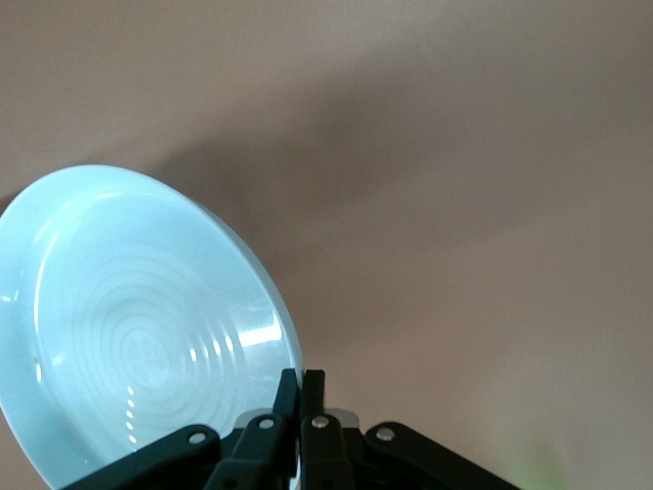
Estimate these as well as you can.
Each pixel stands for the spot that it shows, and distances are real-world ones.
The point at (191,65) and the point at (236,219) are 13.8 cm apart.
The estimated depth of the point at (236,219) from the camera is 38.0 cm.
Between the point at (531,209) and the point at (250,263), the one closer to the camera is the point at (250,263).
The point at (336,162) has a depth from the camera of 35.1 cm.
Of the point at (191,65) and the point at (285,229), the one with the larger depth is the point at (285,229).
From the lens, the point at (17,221) is about 17.0 cm away.
